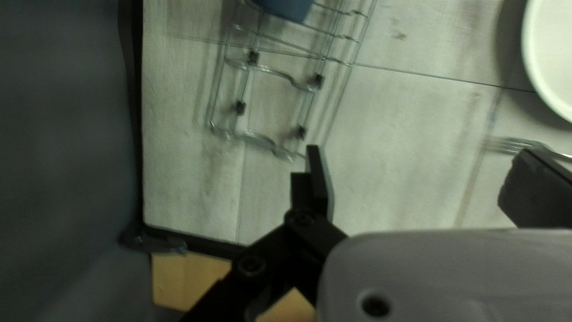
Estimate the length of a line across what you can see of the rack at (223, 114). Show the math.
Physical span ≈ 18.0 cm
Edge pixels: (223, 43), (345, 85)
Span in the image = sqrt((345 - 223)^2 + (85 - 43)^2) = 129 px
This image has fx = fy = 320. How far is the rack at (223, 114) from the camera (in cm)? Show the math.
Depth = focal length * physical span / span in the image = 320 * 18.0 / 129 = 44.7 cm
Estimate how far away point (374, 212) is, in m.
0.498
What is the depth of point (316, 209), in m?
0.110
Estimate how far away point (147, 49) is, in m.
0.462
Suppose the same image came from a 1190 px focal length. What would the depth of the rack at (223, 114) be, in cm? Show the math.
Depth = focal length * physical span / span in the image = 1190 * 18.0 / 129 = 166.0 cm
